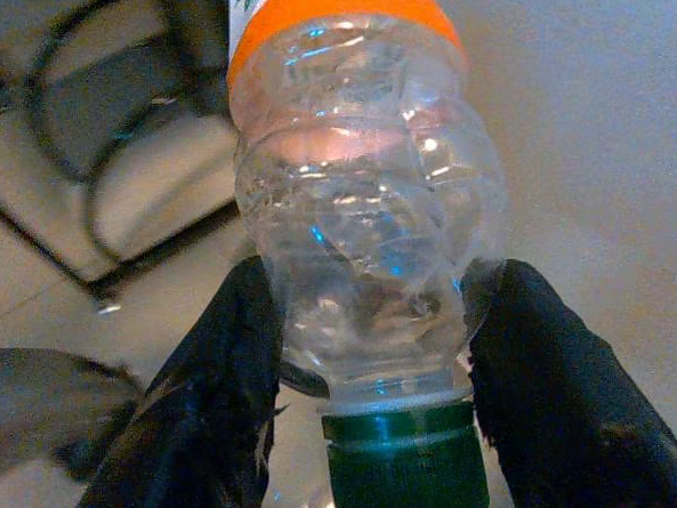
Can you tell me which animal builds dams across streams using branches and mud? The beaver
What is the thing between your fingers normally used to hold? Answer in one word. Drinks
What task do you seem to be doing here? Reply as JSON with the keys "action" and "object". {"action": "gripping", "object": "plastic bottle"}
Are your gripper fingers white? No, the gripper fingers are black.
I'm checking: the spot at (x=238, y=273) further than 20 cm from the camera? no
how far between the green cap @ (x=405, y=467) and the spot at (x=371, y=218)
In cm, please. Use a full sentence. The segment joining the green cap @ (x=405, y=467) and the spot at (x=371, y=218) has a length of 4.2 cm.
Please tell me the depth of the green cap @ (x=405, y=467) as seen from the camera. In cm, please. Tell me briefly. The scene depth at the green cap @ (x=405, y=467) is 7.7 cm.
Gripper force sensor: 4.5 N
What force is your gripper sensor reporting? The gripper force sensor reports 4.5 N.
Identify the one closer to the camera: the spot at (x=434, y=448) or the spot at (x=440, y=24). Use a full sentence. Comparing the spot at (x=434, y=448) with the spot at (x=440, y=24), the nearer to the camera is the spot at (x=434, y=448).
